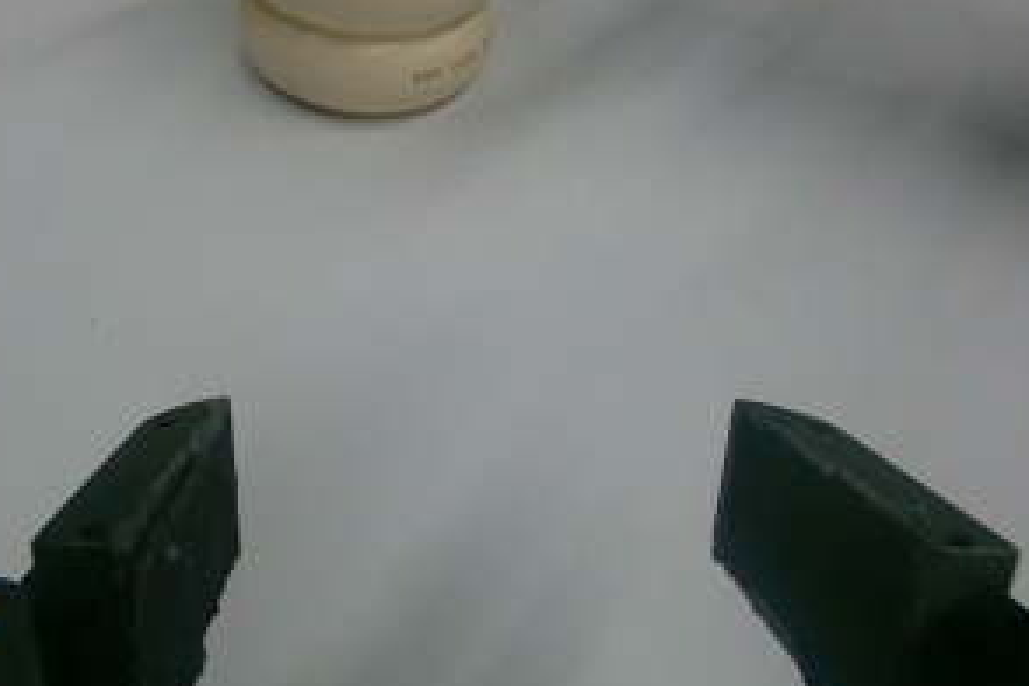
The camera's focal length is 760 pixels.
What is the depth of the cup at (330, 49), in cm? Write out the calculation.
Real span ~ 9.4 cm
Edge pixels: (243, 49), (488, 49)
Apparent span = 488 - 243 = 245 px
Distance from the camera = focal length * real span / apparent span = 760 * 9.4 / 245 = 29.2 cm
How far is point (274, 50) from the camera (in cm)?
28.0
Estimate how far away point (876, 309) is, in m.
0.26
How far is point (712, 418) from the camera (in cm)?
23.1
